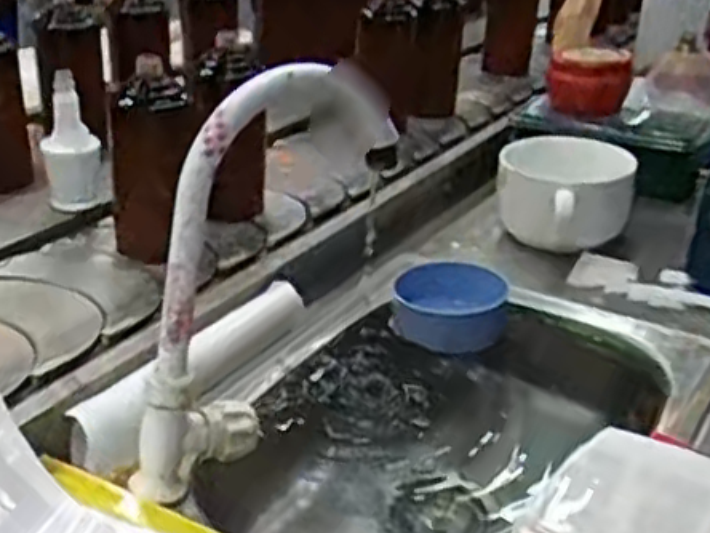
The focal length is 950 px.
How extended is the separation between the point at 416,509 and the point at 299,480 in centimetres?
9.6

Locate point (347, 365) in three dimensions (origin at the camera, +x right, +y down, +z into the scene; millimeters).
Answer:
(-6, 88, 838)

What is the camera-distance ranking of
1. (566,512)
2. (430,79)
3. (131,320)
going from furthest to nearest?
(430,79) → (131,320) → (566,512)

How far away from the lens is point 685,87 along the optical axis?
4.547 feet

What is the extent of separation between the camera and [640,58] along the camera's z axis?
1562mm

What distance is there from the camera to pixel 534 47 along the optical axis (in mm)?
1627

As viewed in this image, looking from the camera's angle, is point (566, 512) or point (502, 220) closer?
point (566, 512)

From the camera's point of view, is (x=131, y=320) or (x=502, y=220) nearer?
(x=131, y=320)

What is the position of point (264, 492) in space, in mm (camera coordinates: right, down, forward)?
(-73, 183, 764)

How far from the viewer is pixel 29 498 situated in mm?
615

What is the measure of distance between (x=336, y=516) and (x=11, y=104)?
590 mm

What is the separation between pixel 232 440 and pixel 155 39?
76.2 centimetres

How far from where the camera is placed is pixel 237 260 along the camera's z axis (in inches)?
37.58

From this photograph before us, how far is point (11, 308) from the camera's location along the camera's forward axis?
2.748 ft

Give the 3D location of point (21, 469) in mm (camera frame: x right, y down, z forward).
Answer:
(-223, 136, 625)

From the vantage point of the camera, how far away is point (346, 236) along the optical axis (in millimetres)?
886

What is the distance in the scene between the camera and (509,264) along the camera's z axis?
110.8 centimetres

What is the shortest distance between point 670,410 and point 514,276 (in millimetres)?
341

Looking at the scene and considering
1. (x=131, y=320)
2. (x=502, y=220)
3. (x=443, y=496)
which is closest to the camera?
(x=443, y=496)

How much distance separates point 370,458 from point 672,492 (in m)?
0.225

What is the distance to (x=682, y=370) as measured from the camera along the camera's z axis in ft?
2.753

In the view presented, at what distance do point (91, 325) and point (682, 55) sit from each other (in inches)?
42.07

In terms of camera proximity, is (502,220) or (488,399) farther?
(502,220)
